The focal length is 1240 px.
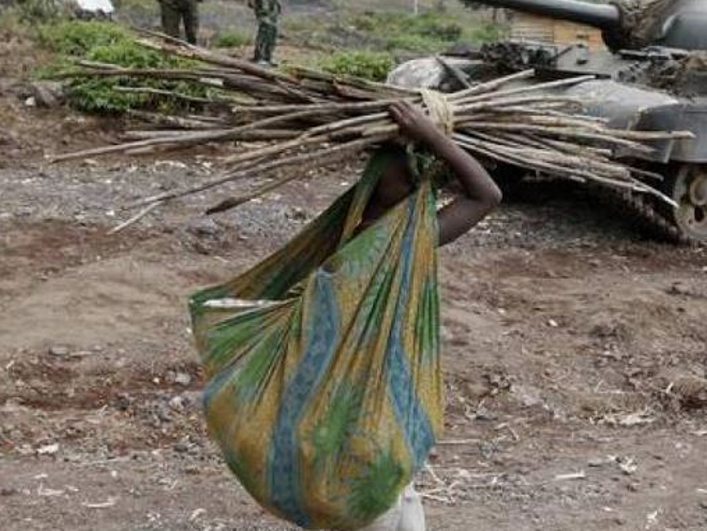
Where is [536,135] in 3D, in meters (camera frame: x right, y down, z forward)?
(0.51, -0.36, 3.40)

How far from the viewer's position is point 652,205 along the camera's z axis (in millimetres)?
9009

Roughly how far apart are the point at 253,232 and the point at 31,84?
482cm

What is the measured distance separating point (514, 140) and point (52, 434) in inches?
96.8

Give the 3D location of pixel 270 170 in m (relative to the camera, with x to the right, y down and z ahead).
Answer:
(-0.20, -0.24, 3.12)

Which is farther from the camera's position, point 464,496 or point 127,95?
point 127,95

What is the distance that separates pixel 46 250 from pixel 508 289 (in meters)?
2.68

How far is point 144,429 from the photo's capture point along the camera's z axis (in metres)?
5.01

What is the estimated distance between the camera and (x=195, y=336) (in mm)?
3155

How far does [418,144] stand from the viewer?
2997mm

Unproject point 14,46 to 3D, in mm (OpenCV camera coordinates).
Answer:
(-3949, -2560, 14836)

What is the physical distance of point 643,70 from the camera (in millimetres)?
9176

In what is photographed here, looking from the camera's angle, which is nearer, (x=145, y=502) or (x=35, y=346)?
(x=145, y=502)

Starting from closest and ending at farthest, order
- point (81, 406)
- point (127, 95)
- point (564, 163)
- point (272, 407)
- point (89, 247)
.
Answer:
point (272, 407) → point (564, 163) → point (81, 406) → point (89, 247) → point (127, 95)

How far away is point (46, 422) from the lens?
4.99 metres

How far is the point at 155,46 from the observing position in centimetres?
319

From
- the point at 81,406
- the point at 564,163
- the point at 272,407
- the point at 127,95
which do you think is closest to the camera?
the point at 272,407

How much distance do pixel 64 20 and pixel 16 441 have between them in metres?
13.4

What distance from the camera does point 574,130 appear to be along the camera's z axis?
333 centimetres

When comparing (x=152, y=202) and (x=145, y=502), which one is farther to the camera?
(x=145, y=502)

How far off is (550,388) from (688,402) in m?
0.65

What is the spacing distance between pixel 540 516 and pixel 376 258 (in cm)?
184

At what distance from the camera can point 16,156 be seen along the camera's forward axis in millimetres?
10002
